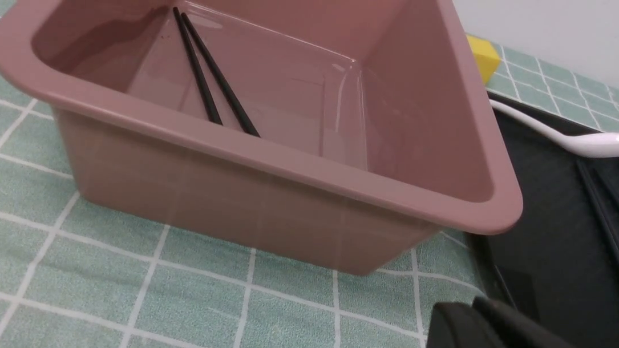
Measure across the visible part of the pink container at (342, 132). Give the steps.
Physical span ≈ 21.2 cm
Opposite edges: (62, 137), (500, 137)
Span in pixels = 500 - 62 = 438 px
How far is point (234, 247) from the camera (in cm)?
29.0
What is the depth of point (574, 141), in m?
0.464
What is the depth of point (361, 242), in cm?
26.3
